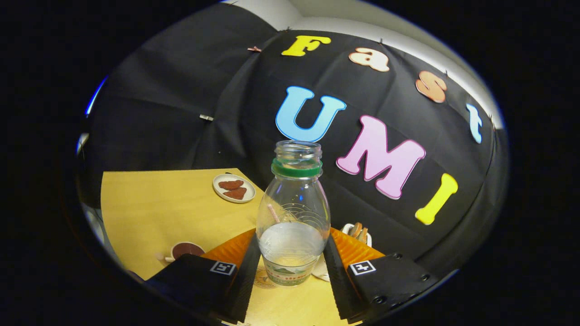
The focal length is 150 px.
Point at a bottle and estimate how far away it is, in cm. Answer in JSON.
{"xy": [292, 225], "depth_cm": 9.4}
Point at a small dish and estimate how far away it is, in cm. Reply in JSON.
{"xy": [228, 177], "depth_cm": 71.7}
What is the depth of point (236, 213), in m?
0.520
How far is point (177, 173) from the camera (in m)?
0.581
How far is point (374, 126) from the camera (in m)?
0.559
